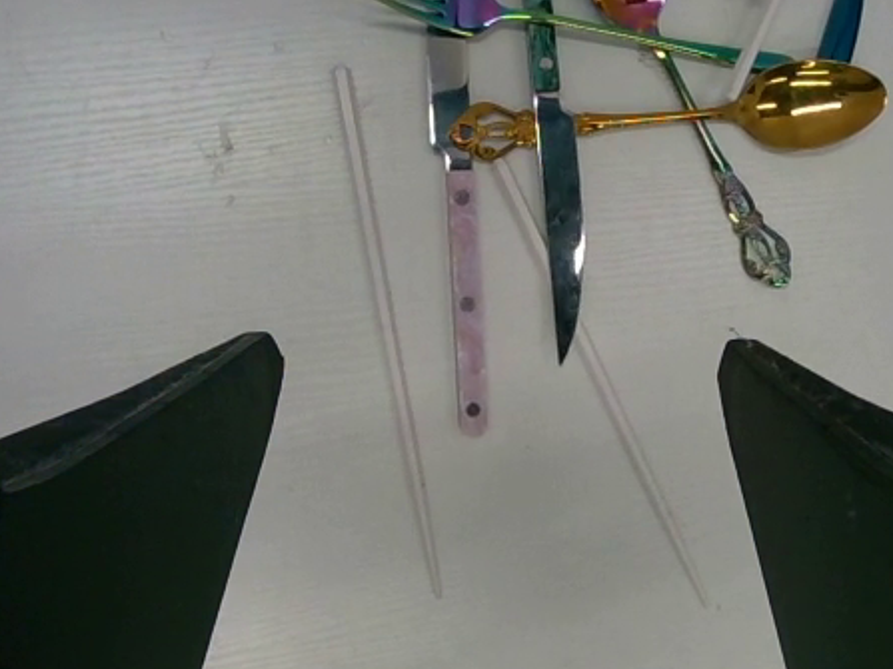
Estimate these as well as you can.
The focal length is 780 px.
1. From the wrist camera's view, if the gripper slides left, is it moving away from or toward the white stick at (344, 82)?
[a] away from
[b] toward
b
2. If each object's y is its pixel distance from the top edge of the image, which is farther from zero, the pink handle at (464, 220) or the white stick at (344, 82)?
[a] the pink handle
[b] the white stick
a
